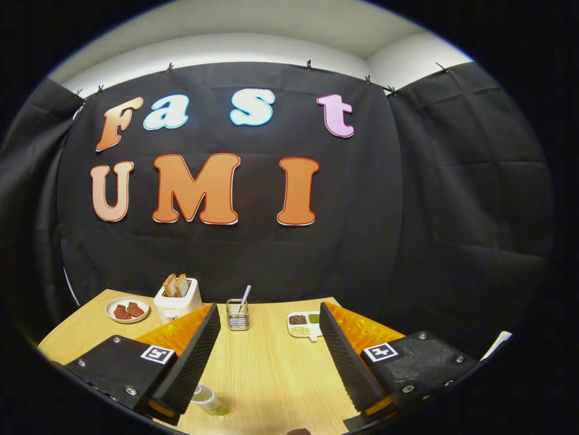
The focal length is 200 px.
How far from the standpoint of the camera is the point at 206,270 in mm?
709

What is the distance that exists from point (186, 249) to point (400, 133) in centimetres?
120.7

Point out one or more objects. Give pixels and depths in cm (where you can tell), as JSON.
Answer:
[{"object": "light wooden table", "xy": [265, 368], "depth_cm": 35.1}, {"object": "small white-capped juice bottle", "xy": [209, 400]}, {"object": "white wall", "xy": [252, 52]}]

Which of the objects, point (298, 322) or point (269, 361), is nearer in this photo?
point (269, 361)

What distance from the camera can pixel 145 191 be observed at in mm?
643

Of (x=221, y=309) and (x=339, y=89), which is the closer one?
(x=221, y=309)

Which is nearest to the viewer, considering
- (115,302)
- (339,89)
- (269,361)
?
(269,361)

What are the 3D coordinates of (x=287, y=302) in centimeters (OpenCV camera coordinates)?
(0.0, 40.9, 76.5)

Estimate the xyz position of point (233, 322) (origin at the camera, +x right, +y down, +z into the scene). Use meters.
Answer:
(-0.176, 0.391, 0.541)

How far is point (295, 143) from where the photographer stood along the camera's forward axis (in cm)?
75.1

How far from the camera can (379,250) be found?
0.84 meters

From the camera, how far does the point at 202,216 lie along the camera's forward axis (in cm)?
69.3

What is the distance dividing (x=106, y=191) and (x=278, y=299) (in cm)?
96.8

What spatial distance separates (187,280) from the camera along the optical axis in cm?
62.6

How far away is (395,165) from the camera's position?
85.8 cm

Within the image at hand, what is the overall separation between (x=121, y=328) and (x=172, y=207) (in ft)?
1.89

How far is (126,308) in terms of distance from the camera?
48.9 cm

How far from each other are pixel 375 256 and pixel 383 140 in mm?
647
